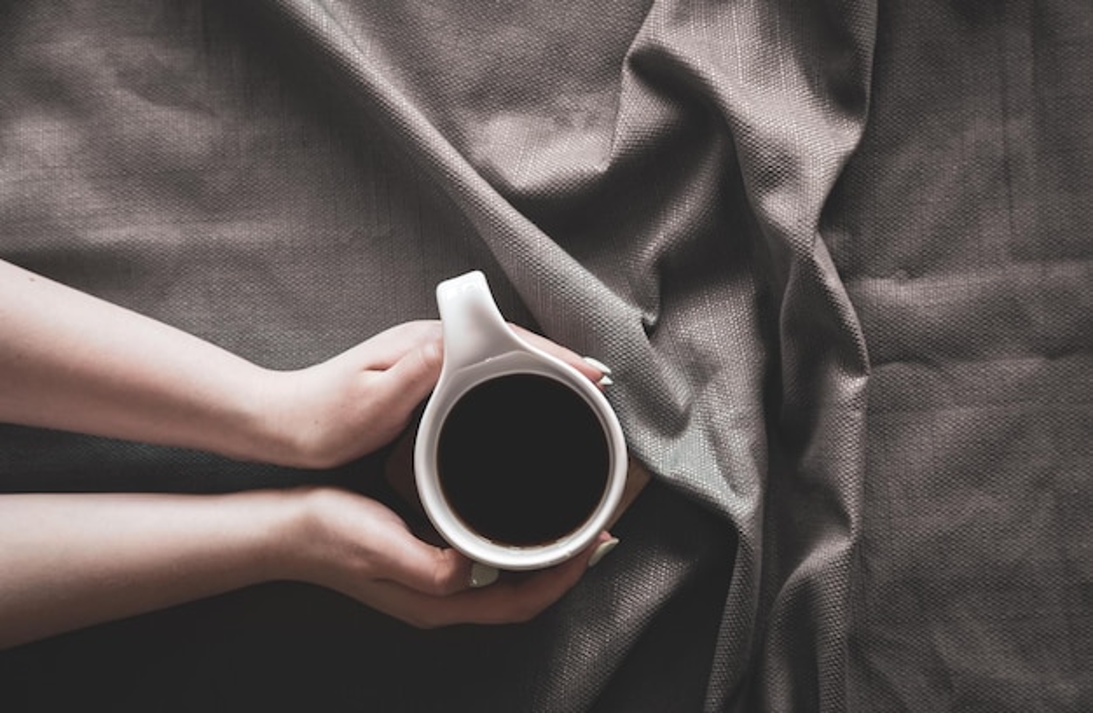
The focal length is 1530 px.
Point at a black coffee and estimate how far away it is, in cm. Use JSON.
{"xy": [522, 460], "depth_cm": 63.4}
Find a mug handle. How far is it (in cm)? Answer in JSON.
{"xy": [472, 322], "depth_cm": 59.9}
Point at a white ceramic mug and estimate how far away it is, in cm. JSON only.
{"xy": [477, 376], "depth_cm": 61.6}
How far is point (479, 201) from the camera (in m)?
0.68
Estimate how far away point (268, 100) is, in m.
0.72
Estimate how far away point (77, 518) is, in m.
0.65
